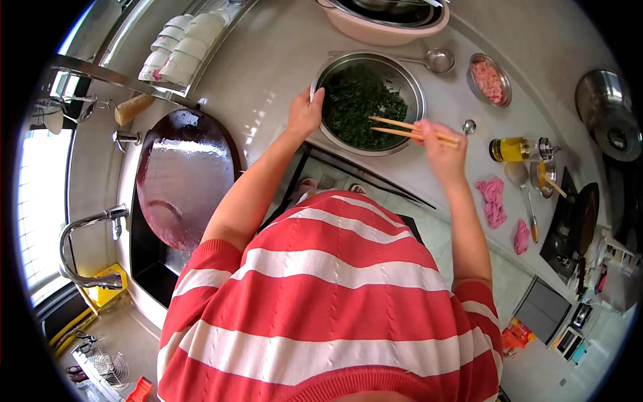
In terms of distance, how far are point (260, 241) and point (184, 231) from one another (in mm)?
378

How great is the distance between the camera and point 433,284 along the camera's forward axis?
7.92 inches

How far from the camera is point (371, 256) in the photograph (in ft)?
0.752

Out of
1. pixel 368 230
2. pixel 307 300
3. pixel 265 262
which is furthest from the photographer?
pixel 368 230

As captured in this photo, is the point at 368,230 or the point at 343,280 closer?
the point at 343,280

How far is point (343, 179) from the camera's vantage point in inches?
49.56

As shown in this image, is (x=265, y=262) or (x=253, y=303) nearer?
(x=253, y=303)

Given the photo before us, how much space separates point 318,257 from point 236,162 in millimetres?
346

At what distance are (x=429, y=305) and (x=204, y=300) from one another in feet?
0.709

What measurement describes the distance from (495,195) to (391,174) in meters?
0.315

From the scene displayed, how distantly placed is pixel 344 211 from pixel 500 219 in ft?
1.713

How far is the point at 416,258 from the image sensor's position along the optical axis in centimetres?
22.1

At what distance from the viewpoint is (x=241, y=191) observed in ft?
0.937

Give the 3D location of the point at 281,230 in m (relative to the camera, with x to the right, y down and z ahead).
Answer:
(-0.058, 0.023, 0.228)

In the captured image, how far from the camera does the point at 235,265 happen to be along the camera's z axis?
21.4cm

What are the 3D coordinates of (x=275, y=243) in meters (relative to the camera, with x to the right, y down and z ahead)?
(-0.061, 0.036, 0.210)

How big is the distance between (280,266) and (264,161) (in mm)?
197

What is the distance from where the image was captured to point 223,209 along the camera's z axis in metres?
0.277

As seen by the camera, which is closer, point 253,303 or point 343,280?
point 253,303

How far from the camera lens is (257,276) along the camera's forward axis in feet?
0.548

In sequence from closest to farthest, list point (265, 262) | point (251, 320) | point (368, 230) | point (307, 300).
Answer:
1. point (251, 320)
2. point (307, 300)
3. point (265, 262)
4. point (368, 230)

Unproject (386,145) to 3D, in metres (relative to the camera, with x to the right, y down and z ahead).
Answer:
(0.114, -0.138, 0.417)

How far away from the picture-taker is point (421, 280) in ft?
0.659
